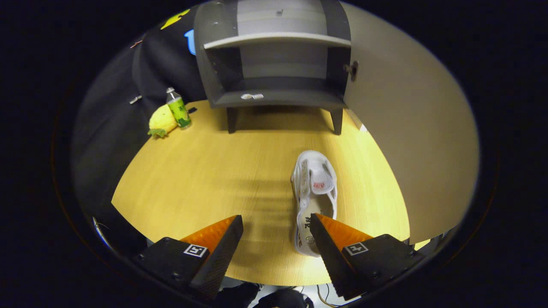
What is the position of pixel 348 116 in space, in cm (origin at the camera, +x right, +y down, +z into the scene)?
(26.8, -18.6, 46.5)

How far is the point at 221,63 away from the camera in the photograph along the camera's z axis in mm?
269

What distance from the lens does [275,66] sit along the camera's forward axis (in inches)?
17.76

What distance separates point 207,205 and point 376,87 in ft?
1.284

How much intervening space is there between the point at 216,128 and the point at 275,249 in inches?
17.05

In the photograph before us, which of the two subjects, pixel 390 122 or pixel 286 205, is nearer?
pixel 390 122

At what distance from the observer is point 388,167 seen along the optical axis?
0.976 ft

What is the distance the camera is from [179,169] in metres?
0.313

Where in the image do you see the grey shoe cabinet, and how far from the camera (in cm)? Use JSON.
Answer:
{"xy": [274, 64], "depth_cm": 44.4}

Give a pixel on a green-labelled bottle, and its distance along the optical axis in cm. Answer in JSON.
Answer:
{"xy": [178, 110], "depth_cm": 37.6}

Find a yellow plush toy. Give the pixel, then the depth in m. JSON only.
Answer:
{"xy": [162, 122], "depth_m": 0.383}

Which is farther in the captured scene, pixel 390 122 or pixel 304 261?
pixel 304 261

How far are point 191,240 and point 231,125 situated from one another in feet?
1.221

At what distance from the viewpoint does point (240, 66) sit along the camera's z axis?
42.1 centimetres

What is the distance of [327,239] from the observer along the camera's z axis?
8.9cm

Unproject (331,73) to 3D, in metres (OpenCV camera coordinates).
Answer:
(0.194, -0.356, 0.389)

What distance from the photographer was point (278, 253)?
0.186m

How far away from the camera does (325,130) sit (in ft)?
1.316

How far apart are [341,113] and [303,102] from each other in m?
0.114

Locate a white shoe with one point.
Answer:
[314,188]

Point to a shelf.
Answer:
(276, 39)

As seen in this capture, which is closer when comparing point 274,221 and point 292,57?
point 274,221
